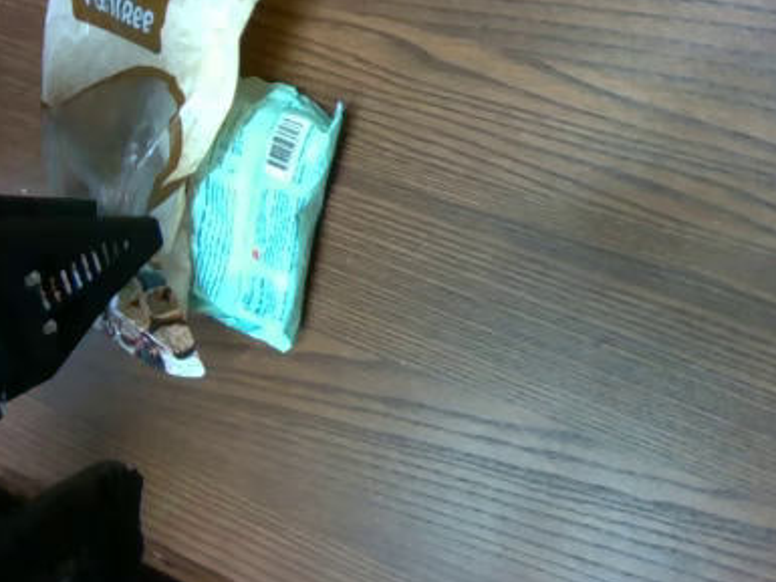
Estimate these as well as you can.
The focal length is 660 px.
Calculate the gripper-frame translation, excluding approach, that aligns the gripper with the barcode located at x=293, y=127. Answer: 9.1 cm left and 0.1 cm up to line up with the barcode located at x=293, y=127.
What's the along-axis gap between the gripper tips and the barcode located at x=293, y=127? Answer: Around 22.8 cm to go.
How deep is the green wipes packet located at x=261, y=180 relative to the fingertips, in the gripper's pointing direction? Answer: I'd say 22.6 cm.
I need to center on the green wipes packet located at x=261, y=180. Shift left or right? Answer: Left, that's it.
